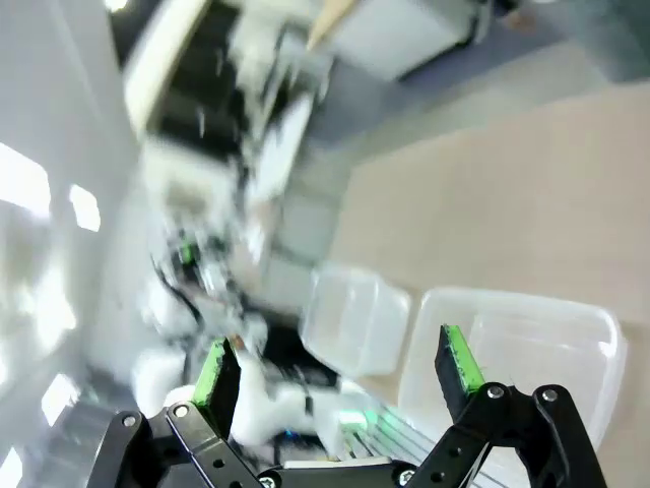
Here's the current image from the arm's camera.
estimated depth of the point at (161, 104) ... 4.30 meters
estimated depth of the point at (511, 153) ... 0.58 meters
estimated depth of the point at (139, 208) ... 4.49 meters
estimated depth of the point at (265, 355) ... 2.03 meters
